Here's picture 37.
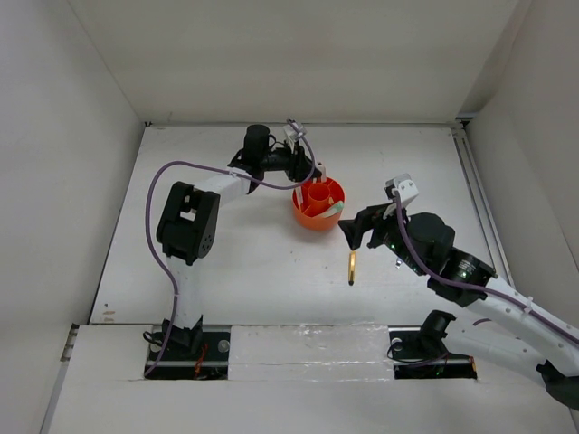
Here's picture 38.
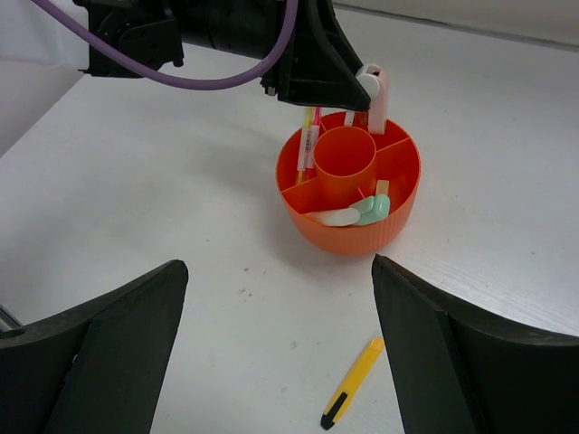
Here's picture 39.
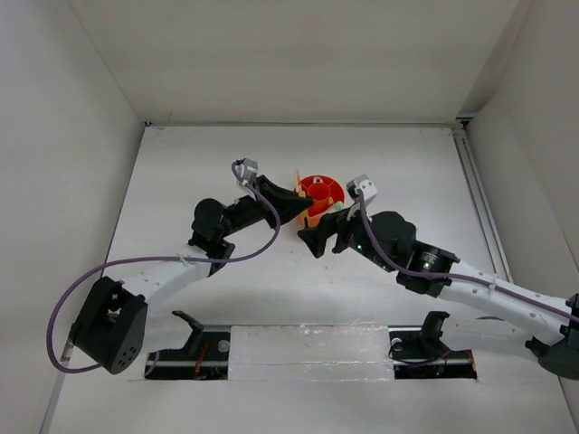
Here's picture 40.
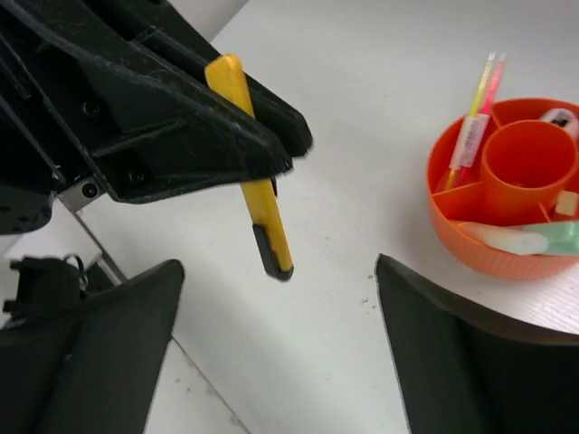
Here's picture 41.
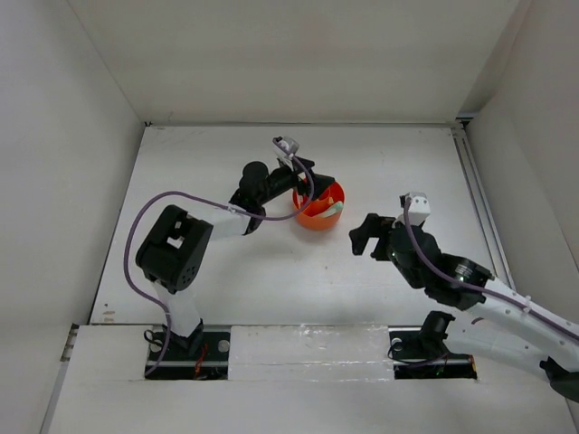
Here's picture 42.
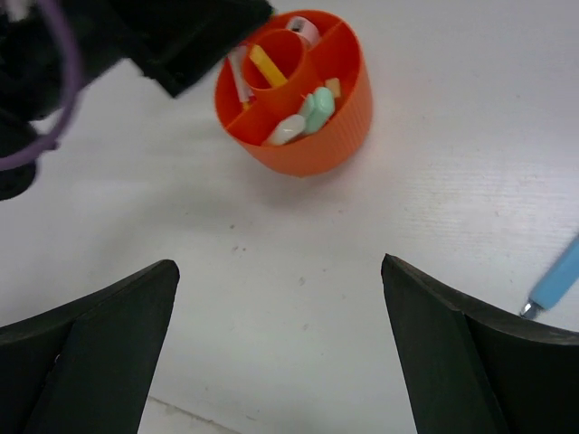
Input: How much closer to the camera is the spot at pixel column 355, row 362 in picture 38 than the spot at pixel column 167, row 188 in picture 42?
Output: 10.0 centimeters.
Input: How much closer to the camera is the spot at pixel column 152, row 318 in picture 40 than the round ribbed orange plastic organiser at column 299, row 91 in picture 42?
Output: 19.3 centimeters.
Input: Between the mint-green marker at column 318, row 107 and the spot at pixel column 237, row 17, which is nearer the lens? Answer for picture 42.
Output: The spot at pixel column 237, row 17.
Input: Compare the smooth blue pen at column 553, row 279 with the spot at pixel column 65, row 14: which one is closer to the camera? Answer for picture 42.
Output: The spot at pixel column 65, row 14.
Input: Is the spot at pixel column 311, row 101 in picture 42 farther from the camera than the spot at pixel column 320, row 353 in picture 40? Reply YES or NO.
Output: NO.
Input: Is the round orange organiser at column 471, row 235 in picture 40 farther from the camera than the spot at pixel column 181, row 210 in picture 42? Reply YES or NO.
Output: NO.
